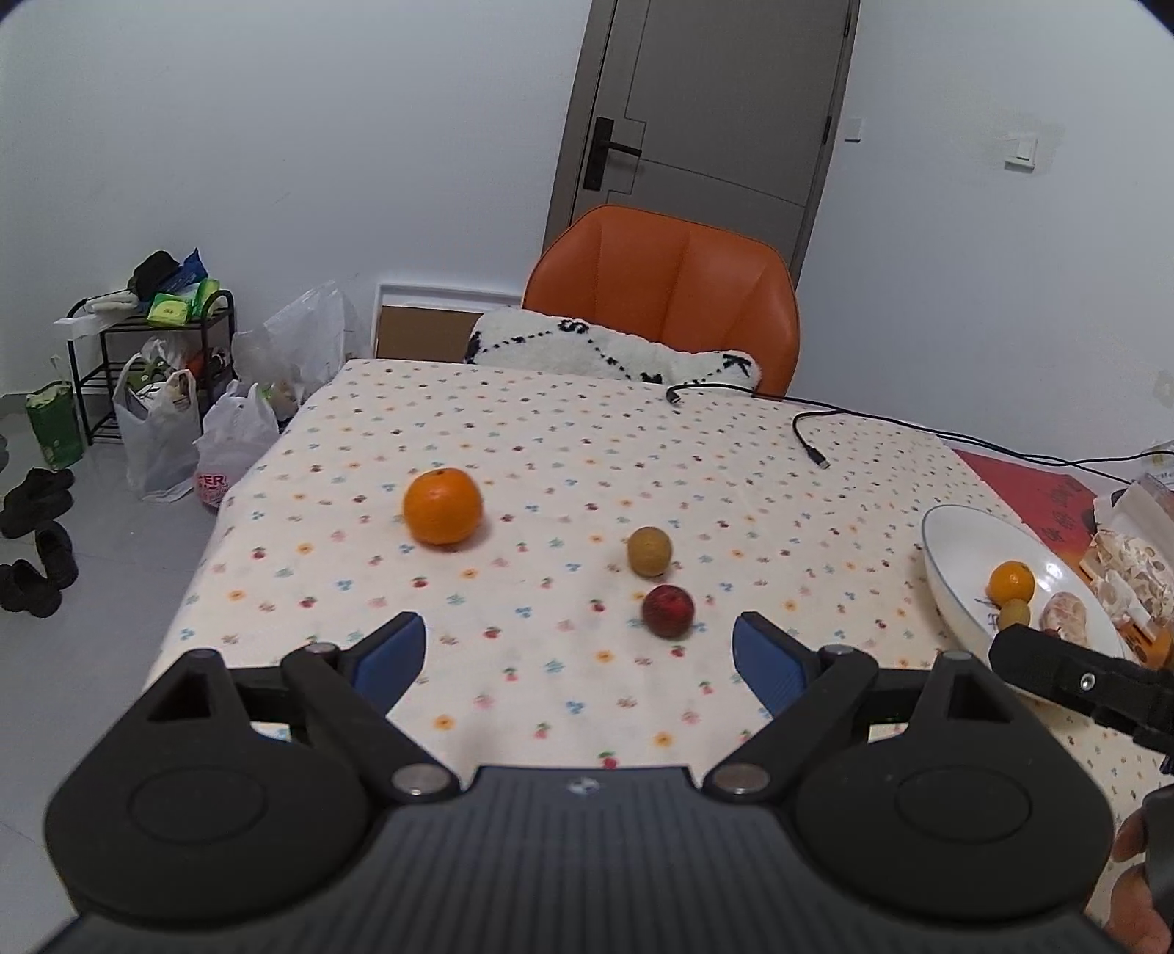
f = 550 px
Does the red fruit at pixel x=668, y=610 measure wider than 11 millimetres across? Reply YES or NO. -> YES
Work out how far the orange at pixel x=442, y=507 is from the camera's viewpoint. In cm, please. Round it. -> about 27 centimetres
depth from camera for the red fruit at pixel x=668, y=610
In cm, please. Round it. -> about 25 centimetres
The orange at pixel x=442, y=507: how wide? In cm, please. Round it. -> about 4 centimetres
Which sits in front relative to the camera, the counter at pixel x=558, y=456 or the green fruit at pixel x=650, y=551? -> the green fruit
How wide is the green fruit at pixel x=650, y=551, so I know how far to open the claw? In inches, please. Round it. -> about 1 inch
